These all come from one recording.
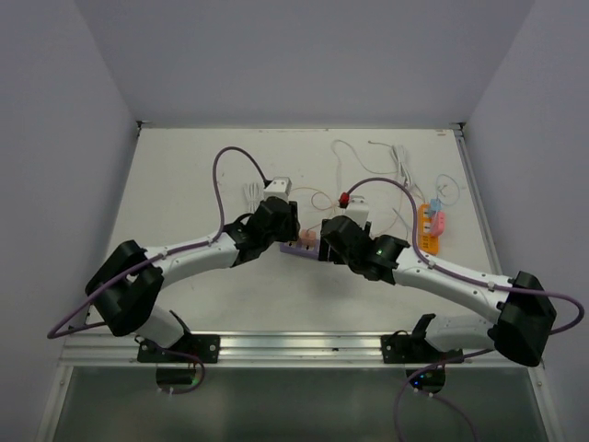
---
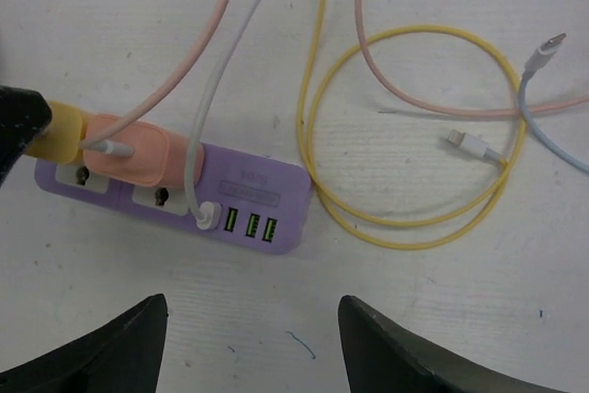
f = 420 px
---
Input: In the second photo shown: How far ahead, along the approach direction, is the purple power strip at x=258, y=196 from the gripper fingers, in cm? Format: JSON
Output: {"value_cm": 8.3}
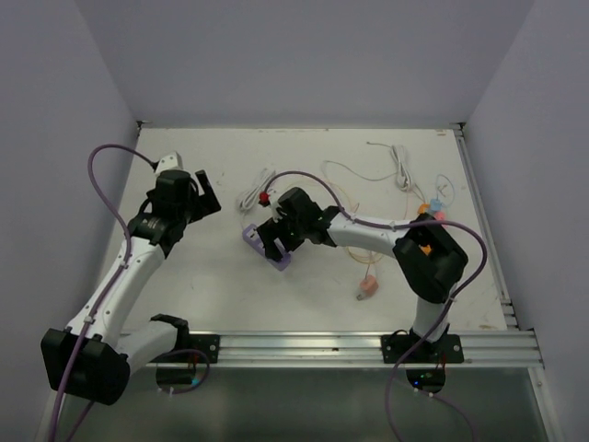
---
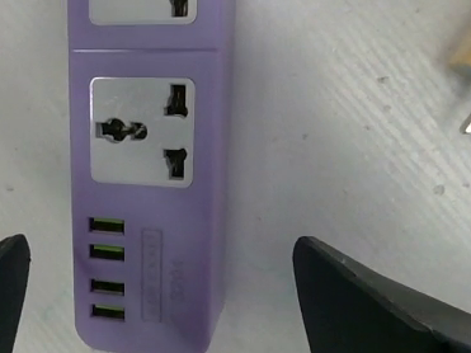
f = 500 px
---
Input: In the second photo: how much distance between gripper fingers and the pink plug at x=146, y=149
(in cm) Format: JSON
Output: {"value_cm": 8.6}
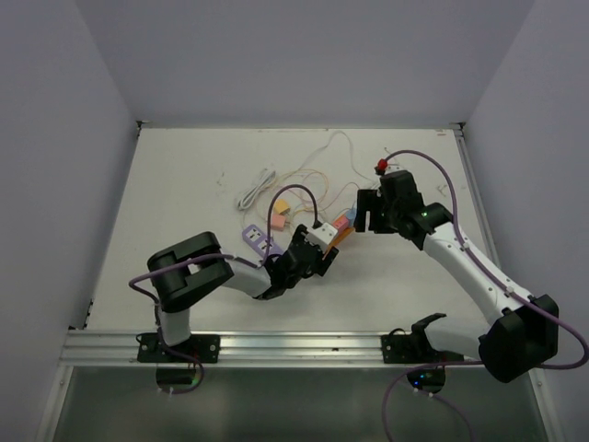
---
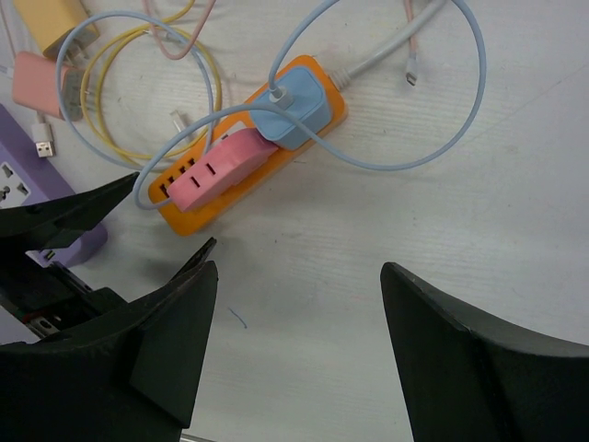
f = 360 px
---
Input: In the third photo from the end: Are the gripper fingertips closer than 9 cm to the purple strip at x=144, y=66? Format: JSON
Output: {"value": true}
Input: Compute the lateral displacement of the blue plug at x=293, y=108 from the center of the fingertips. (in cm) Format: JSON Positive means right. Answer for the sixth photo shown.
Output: {"right_cm": -0.4}
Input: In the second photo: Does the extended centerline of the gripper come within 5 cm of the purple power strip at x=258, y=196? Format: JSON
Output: {"value": true}
